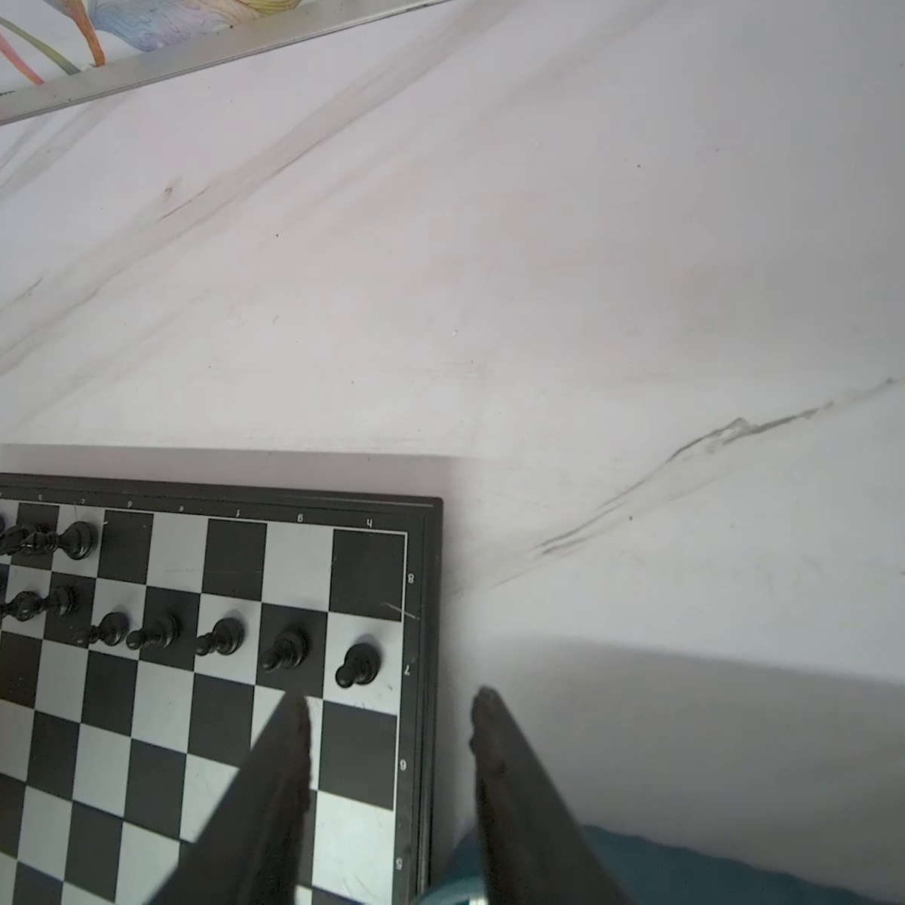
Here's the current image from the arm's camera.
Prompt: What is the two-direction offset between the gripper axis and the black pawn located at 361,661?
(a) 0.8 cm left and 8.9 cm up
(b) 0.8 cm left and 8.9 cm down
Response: b

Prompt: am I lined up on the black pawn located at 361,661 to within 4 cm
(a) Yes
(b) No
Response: b

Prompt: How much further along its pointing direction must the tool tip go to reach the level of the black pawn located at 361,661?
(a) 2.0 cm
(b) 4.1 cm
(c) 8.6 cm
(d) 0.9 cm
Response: c

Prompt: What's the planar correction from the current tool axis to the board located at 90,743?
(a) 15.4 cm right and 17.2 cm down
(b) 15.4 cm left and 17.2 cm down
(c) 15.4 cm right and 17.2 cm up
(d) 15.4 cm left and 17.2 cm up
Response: b

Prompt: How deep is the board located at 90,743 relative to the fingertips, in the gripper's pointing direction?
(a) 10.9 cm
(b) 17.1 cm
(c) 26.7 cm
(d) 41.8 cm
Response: a

